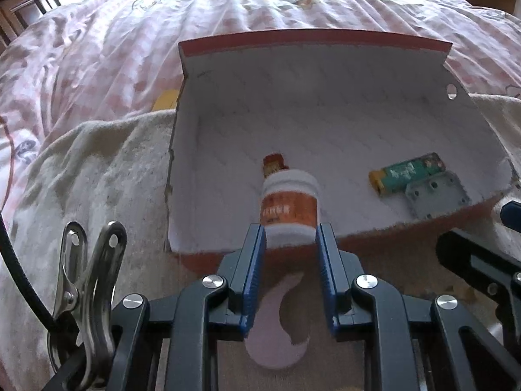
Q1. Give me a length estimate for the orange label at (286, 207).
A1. About 3.6 cm

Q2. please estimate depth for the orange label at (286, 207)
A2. About 16.4 cm

